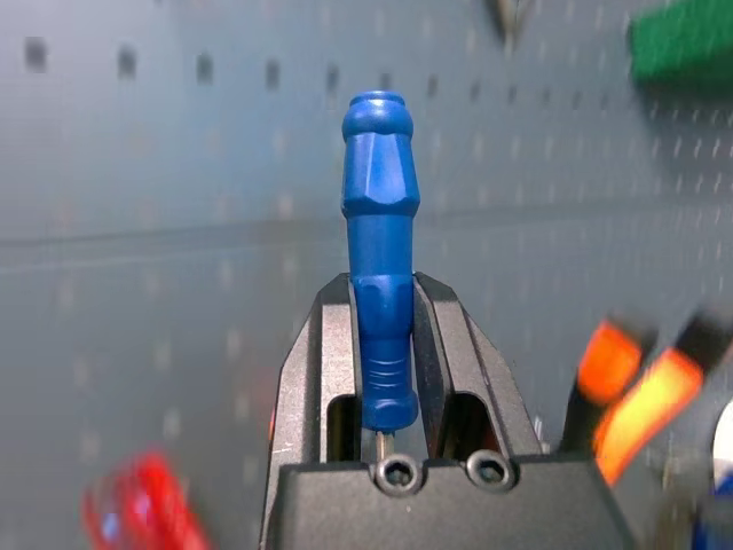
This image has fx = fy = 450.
Which of the spot at pixel (352, 520) and the spot at pixel (375, 298) is at the front, depth-wise? Answer: The spot at pixel (352, 520)
Work out how far the spot at pixel (375, 298) is from the spot at pixel (305, 496). Answer: 9.2 cm
Could you check if the spot at pixel (305, 496) is closer to the camera than 4 cm? True or false? Answer: False
What's the range from the camera to the spot at pixel (577, 499)? Answer: 8.5 cm
Is the gap between the camera and the spot at pixel (348, 481) smaller than 4 cm? True or false? Answer: False
Where along the depth axis is the spot at pixel (418, 280), counting from the camera? Answer: 17.5 cm
